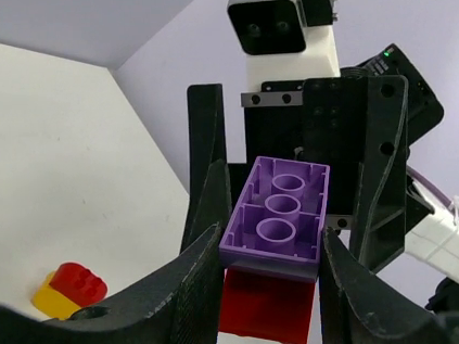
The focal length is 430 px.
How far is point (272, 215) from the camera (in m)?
0.146
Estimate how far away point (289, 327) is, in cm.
14.4
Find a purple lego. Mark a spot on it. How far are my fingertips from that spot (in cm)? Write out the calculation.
Where the fingertips would meet: at (271, 232), depth ≈ 14.9 cm
Purple lego: at (271, 239), depth ≈ 14.3 cm
Forward = object depth - fingertip depth = 14.3 - 14.9 = -0.6 cm
Right of the fingertips ≈ 0.0 cm
Down from the fingertips ≈ 0.2 cm
Distance = √(forward² + right² + down²) = √((-0.6)² + 0.0² + 0.2²) = 0.6 cm
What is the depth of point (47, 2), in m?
0.654
